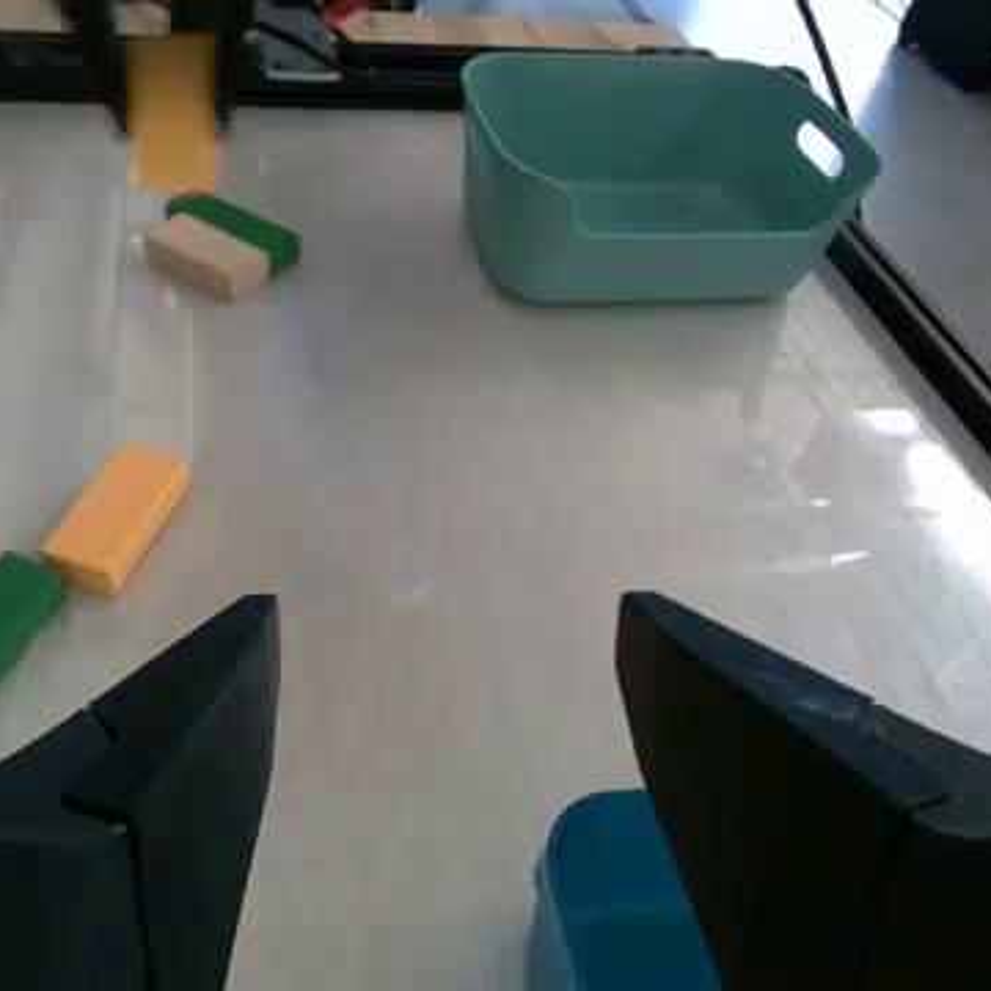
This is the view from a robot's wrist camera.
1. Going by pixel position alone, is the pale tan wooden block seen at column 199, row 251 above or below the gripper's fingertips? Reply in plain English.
In the picture, the pale tan wooden block seen at column 199, row 251 is above the gripper's fingertips.
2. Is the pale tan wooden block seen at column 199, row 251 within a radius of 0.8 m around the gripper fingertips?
Yep
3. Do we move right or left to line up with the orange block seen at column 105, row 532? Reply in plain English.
Hmm, left.
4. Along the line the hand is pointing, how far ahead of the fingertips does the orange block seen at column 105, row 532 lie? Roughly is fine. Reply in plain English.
Looks like 0.20 m.
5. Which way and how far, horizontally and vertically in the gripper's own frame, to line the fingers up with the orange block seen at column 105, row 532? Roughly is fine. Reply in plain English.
It's 0.11 m to the left and 0.07 m down.
